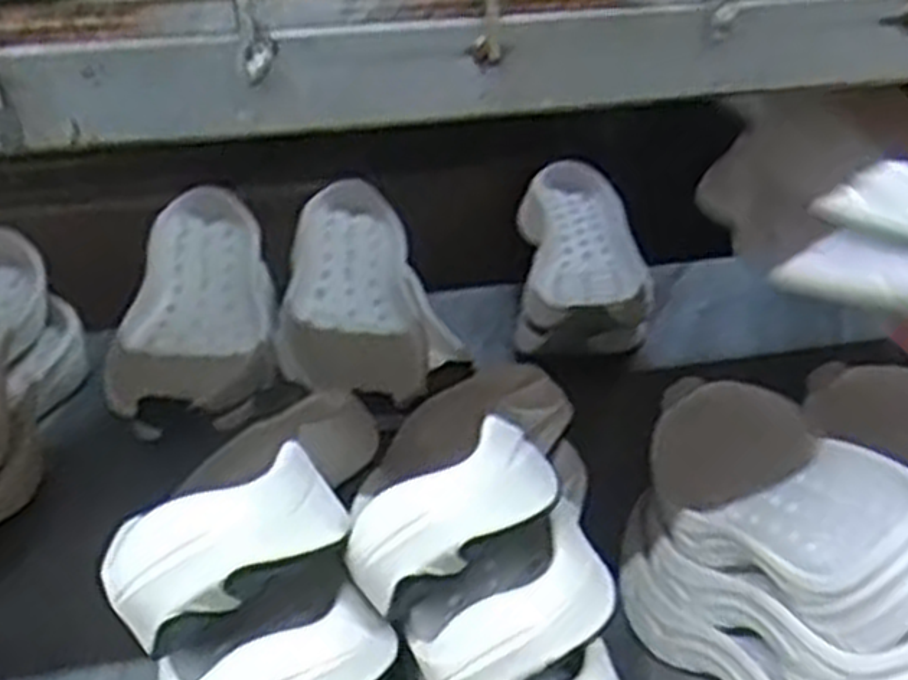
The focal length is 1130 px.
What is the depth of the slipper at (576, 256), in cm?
96.5
